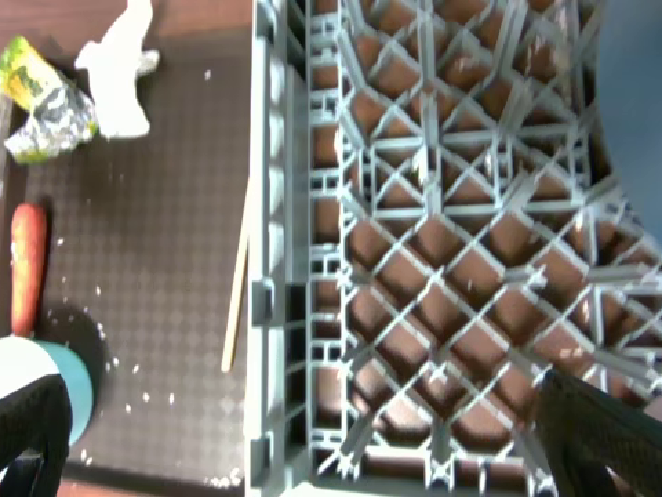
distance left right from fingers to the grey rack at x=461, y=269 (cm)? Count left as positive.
-11.2
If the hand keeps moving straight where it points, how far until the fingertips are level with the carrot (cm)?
32.9
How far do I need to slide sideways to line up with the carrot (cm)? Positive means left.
+27.2
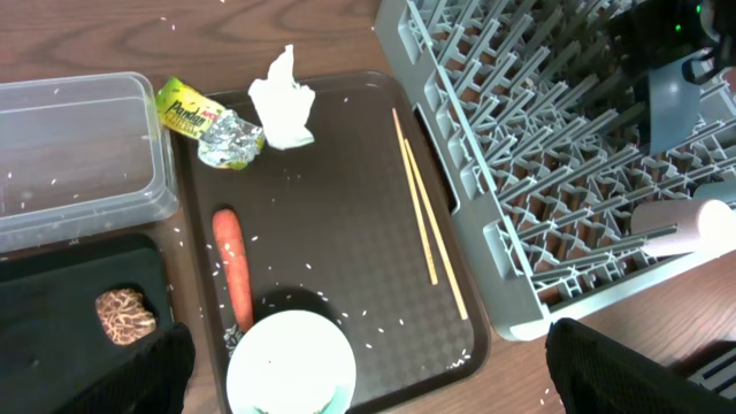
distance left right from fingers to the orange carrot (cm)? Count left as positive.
+15.5
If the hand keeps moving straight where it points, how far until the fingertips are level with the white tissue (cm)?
39.7
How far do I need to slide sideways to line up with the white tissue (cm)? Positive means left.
+10.8
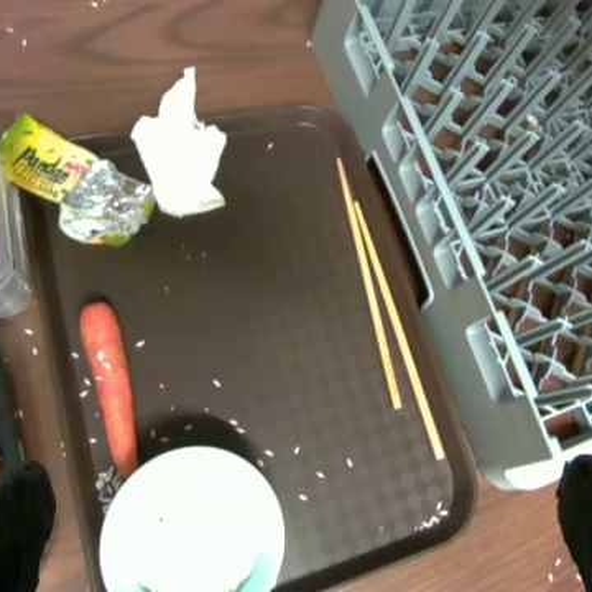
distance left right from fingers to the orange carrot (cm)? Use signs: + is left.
+15.6
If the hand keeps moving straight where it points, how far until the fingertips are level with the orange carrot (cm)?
27.9
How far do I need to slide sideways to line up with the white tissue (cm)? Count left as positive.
+10.9
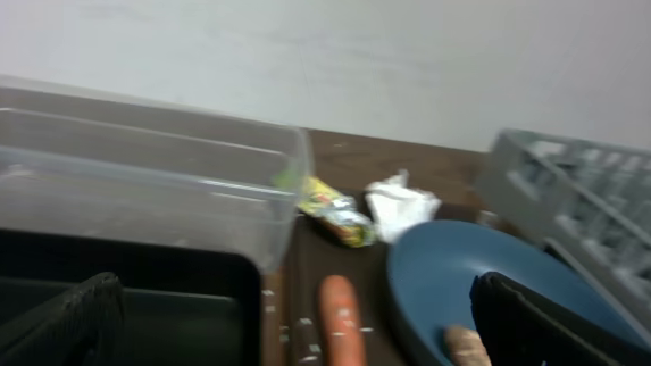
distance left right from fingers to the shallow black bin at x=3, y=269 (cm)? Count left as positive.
+21.8
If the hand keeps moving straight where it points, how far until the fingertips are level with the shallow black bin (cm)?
13.5
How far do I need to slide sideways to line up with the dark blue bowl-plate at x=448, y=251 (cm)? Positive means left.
-14.9
